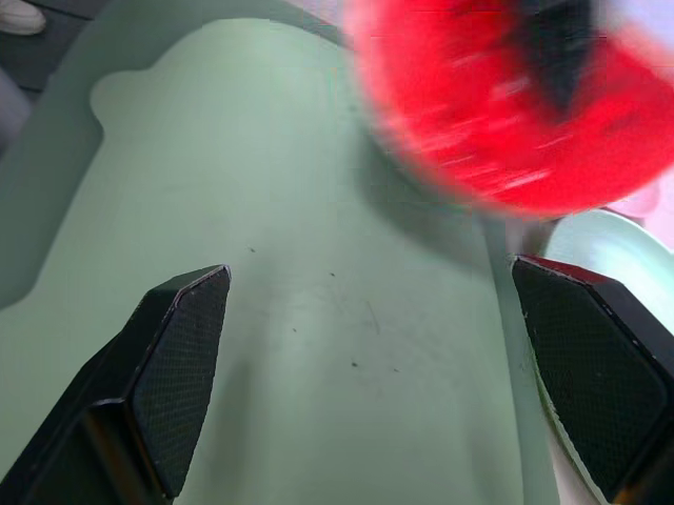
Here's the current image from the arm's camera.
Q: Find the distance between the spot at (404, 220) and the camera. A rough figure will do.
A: 20 centimeters
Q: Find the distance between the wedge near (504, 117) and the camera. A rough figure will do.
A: 17 centimeters
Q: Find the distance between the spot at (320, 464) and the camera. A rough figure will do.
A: 12 centimeters
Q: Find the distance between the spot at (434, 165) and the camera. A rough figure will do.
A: 16 centimeters
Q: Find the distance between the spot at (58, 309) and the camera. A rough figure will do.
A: 11 centimeters
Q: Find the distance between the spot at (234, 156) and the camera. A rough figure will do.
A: 17 centimeters
